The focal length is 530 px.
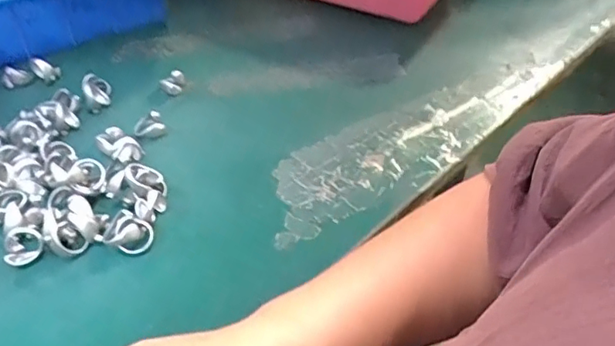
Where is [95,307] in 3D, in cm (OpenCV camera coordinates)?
(-13.2, 8.4, 33.2)

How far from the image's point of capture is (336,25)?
1.993ft

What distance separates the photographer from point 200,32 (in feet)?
1.971

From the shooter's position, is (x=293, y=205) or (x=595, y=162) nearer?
(x=595, y=162)

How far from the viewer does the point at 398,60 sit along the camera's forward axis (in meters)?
0.557

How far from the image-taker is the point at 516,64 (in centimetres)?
56.6

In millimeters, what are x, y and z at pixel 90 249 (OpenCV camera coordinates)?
(-150, 52, 367)

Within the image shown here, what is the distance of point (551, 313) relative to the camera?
0.576 ft

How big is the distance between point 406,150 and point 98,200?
0.817 ft

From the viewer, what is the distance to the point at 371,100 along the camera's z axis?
533mm

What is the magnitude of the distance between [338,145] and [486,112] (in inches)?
6.30

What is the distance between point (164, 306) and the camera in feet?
1.101

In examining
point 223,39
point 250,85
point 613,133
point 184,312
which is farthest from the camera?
point 223,39

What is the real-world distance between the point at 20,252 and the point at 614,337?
349 mm

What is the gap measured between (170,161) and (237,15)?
9.74 inches

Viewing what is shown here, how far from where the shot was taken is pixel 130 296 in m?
0.342

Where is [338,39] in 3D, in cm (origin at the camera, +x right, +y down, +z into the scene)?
(3.3, -14.6, 58.0)

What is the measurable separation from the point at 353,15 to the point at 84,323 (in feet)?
1.506

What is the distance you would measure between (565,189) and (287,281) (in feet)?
0.599

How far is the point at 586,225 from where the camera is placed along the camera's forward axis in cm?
20.8

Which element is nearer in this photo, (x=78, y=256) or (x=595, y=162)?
(x=595, y=162)

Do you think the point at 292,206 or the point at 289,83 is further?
the point at 289,83

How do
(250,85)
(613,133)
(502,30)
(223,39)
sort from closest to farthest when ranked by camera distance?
(613,133) < (250,85) < (223,39) < (502,30)
